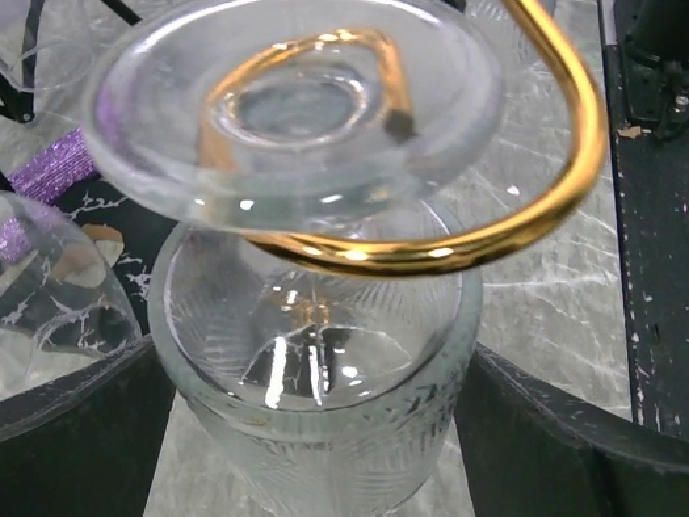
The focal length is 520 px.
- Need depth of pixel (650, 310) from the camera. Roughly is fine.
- 13 inches
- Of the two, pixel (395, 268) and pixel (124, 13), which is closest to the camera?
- pixel (395, 268)
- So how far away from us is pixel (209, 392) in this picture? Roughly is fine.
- 4 inches
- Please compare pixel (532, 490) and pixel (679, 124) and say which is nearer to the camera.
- pixel (532, 490)
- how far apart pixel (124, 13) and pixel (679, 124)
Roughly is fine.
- 20 inches
